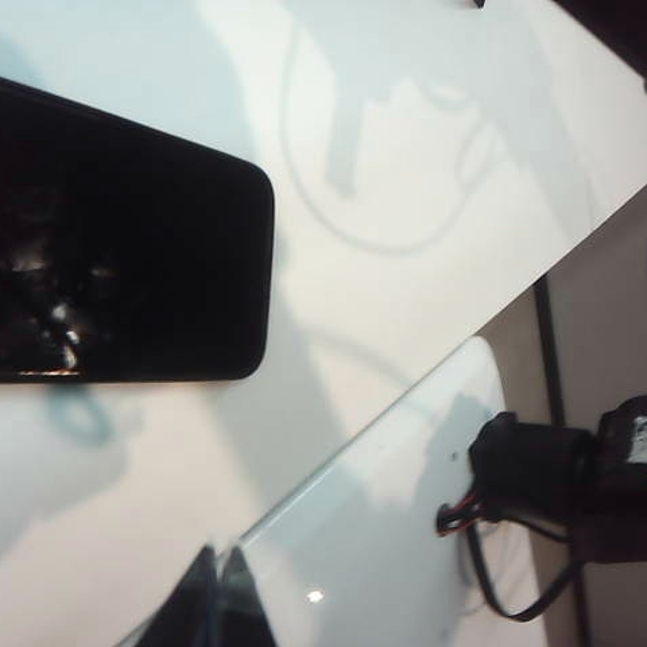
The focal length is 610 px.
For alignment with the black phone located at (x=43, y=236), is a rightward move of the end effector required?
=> No
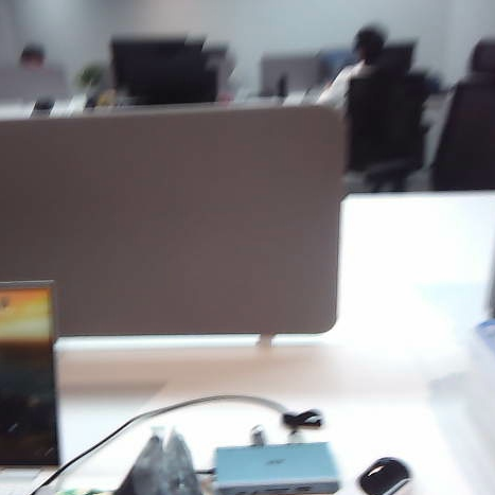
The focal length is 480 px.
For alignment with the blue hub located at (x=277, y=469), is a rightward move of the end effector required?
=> Yes
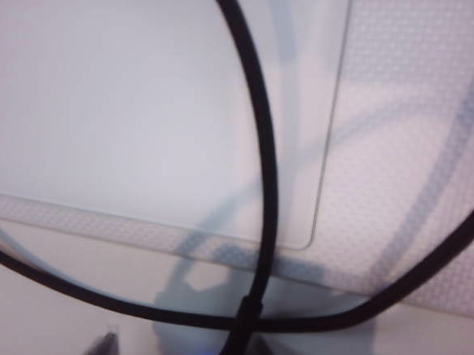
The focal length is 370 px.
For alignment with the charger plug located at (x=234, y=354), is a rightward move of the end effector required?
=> Yes
